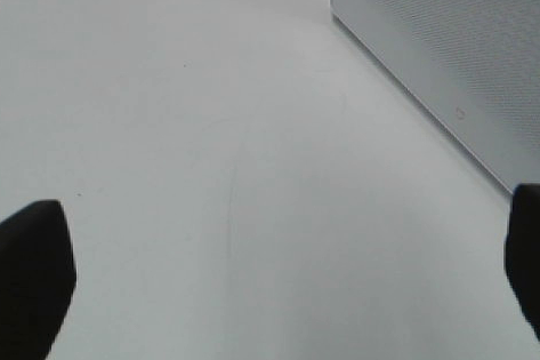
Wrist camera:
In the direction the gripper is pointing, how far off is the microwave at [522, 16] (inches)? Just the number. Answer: 9.1
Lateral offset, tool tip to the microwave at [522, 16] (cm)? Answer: 14.0 to the right
